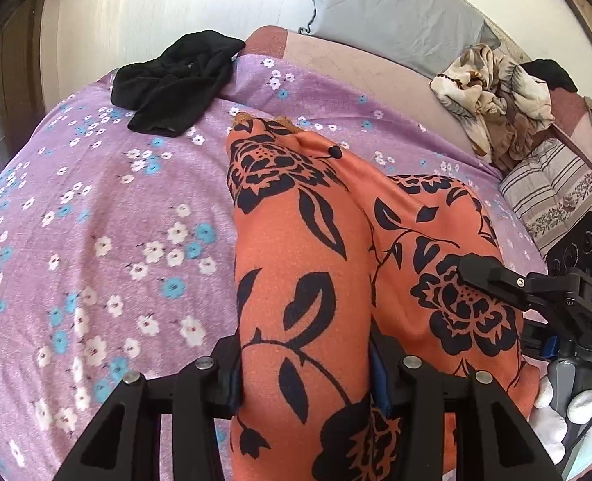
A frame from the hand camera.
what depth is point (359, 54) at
46.5 cm
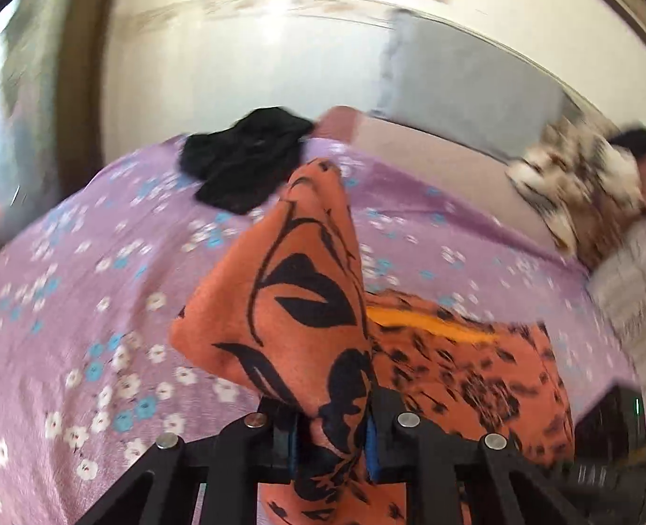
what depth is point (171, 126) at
83.5 cm
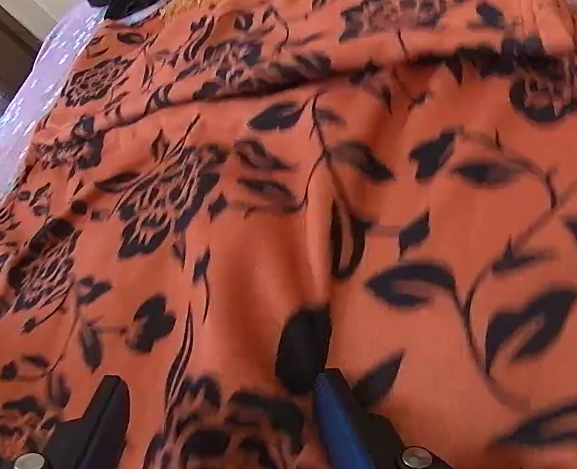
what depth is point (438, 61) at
16.1 cm
